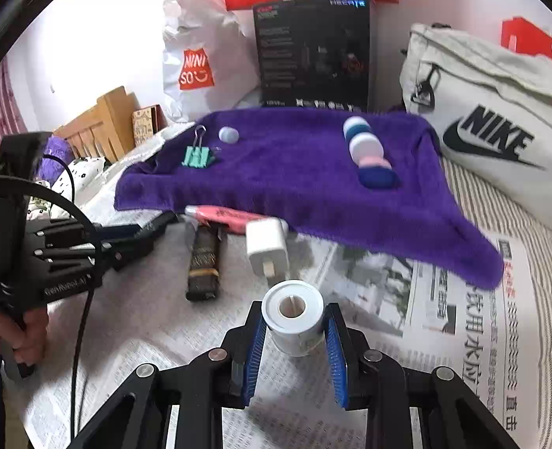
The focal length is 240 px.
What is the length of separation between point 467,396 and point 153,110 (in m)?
0.957

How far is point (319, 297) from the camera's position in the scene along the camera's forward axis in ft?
0.343

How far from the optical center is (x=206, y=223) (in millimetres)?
197

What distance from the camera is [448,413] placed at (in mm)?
39

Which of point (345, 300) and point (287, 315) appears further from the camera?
point (345, 300)

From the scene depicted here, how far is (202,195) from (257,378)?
154 millimetres

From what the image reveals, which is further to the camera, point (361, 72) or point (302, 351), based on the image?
point (361, 72)

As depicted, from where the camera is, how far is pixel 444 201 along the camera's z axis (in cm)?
14.9

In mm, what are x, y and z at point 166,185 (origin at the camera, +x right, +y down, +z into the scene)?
(-109, -40, 221)

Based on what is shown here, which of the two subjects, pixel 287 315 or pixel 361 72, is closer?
pixel 287 315

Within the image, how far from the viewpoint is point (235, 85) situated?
0.416m

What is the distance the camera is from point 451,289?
5.18 inches

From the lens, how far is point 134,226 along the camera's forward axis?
0.683 feet

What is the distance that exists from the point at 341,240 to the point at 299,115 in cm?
22.9

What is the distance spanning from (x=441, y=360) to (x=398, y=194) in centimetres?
15.5

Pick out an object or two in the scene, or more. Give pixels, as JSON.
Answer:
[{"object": "white tape roll", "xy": [293, 314]}]

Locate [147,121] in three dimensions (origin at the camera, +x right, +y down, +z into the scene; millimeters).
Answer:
(-469, -381, 738)

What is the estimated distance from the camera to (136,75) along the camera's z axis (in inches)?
26.37
